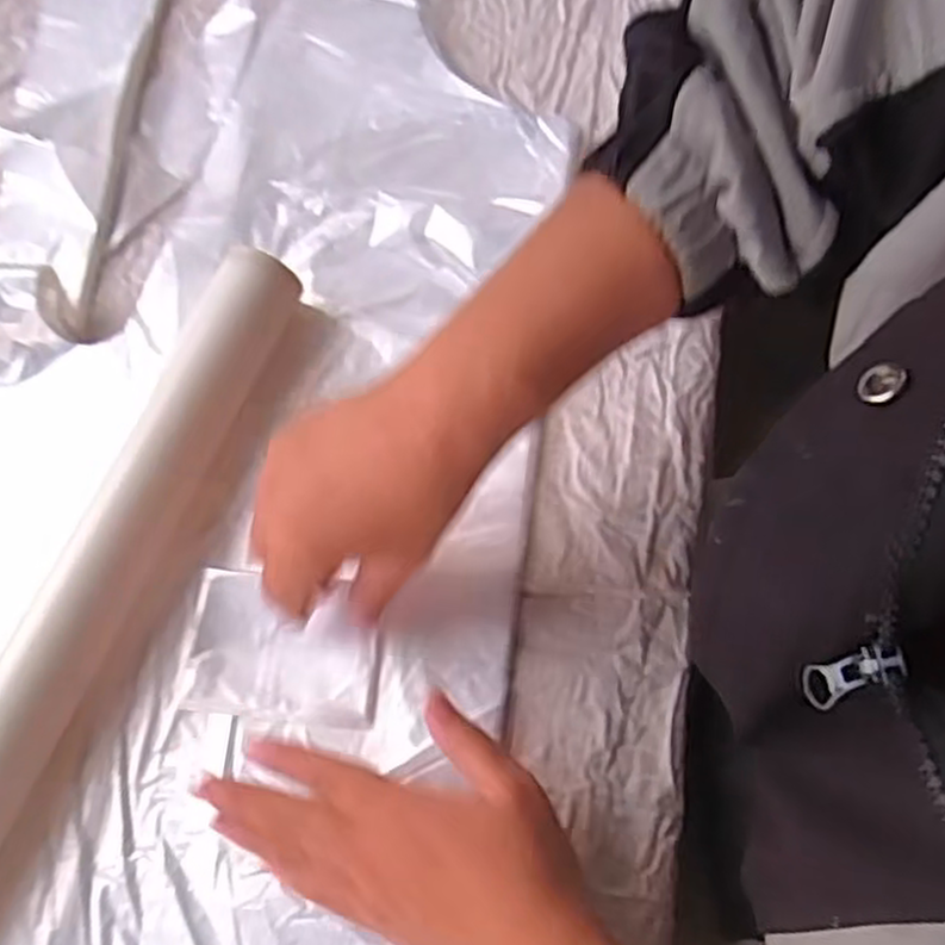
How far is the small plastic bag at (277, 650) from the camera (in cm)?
41.9
